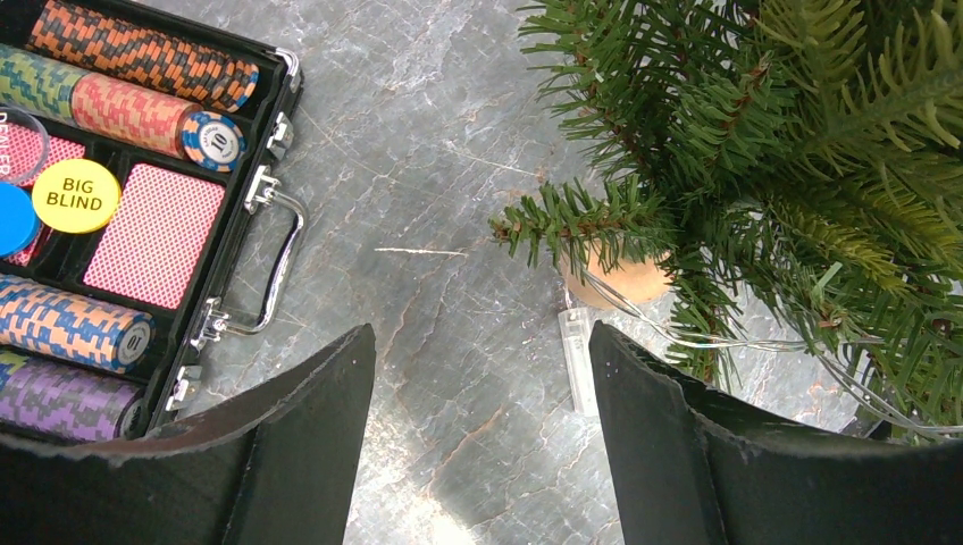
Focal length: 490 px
Question: What's the depth to the poker case at [192, 326]?
Answer: ~309 millimeters

Question: How far to the side of the end effector does the poker case at [192, 326] lie?
Answer: Left by 186 millimeters

